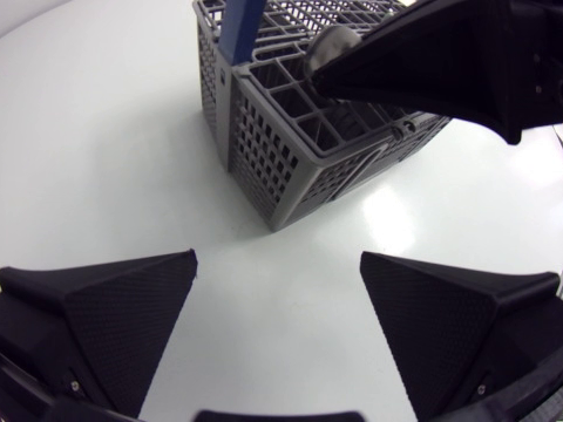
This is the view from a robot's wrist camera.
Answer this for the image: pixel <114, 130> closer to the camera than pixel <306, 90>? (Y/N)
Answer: N
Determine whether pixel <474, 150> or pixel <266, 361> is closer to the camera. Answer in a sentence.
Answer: Pixel <266, 361> sits closer.
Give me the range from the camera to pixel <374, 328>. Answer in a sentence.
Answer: It's 20 centimetres away.
